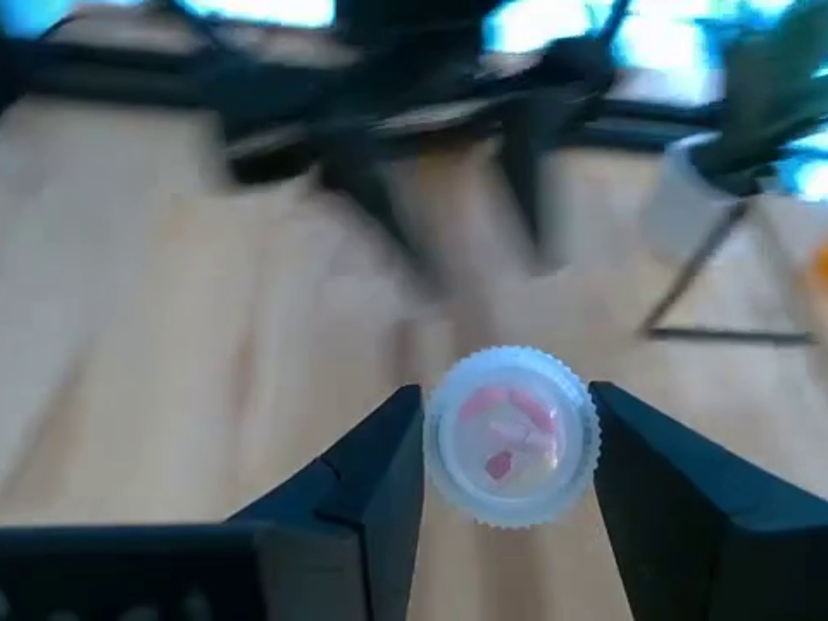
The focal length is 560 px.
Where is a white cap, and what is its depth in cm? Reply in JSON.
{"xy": [509, 413], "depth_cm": 9.7}
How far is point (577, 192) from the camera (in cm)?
53.3
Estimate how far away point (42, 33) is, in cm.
49.1
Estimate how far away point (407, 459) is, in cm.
8.3
